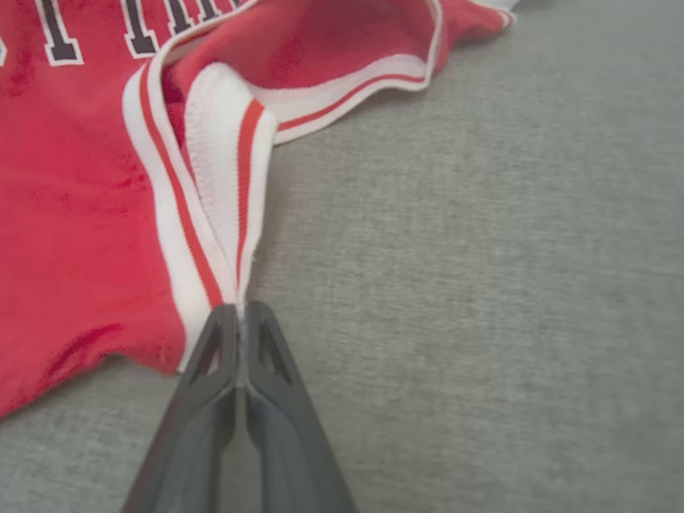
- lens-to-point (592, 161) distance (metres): 0.147
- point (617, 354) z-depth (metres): 0.105
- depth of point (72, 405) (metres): 0.094
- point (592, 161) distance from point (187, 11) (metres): 0.167
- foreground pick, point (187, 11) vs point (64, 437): point (64, 437)
